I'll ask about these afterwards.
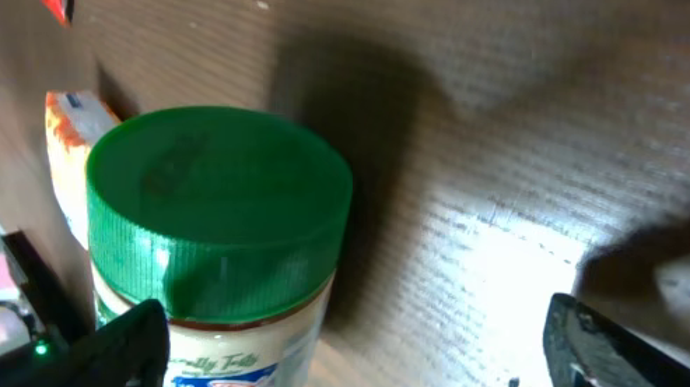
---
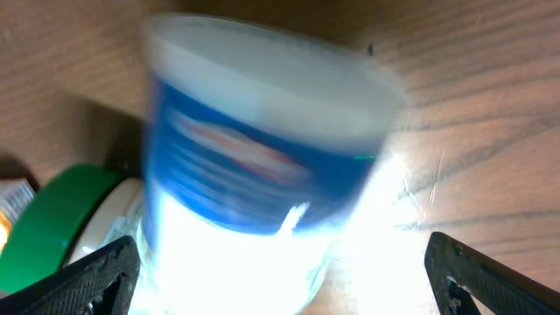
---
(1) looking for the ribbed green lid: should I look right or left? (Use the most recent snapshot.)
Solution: left
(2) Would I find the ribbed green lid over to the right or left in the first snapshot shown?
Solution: left
